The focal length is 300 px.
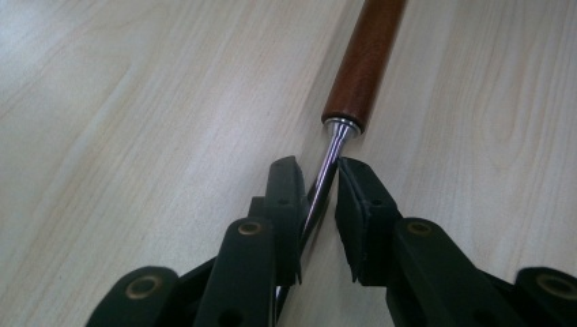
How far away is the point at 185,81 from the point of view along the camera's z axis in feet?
0.403

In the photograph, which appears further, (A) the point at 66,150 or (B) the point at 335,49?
(B) the point at 335,49

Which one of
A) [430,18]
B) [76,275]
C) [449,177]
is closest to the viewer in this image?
[76,275]

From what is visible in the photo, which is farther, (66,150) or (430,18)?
(430,18)

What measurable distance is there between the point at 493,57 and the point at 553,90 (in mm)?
32

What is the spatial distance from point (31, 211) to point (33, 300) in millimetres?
30

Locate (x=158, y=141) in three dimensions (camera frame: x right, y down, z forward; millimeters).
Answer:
(-50, -9, 115)

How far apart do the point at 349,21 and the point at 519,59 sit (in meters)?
0.086

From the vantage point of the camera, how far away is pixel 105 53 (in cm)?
12.3

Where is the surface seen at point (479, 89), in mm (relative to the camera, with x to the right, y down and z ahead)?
(90, -34, 136)

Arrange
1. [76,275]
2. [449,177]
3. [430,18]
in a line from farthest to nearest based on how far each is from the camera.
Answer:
1. [430,18]
2. [449,177]
3. [76,275]

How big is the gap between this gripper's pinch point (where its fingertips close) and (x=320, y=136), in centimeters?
2.0

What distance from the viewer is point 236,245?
0.061m

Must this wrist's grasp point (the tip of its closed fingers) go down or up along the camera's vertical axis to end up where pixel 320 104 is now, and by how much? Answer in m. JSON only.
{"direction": "up", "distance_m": 0.032}

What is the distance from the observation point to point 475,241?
0.381ft

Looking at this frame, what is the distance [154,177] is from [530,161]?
15.8cm

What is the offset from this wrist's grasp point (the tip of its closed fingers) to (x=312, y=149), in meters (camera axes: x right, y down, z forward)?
(-0.001, -0.012, 0.008)

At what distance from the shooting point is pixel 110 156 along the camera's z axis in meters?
0.112

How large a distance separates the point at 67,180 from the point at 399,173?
0.420ft

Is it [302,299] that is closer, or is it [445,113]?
[302,299]

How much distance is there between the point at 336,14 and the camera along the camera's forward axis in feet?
0.458

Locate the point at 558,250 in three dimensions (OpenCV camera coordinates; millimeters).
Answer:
(110, 35, 119)

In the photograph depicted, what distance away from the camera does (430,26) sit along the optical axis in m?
0.144

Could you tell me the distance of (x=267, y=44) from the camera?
13.1 cm

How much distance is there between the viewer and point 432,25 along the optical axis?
144 mm

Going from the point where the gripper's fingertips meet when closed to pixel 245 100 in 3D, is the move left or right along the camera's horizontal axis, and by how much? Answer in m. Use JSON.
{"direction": "left", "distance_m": 0.028}

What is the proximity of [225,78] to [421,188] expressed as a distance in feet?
0.307
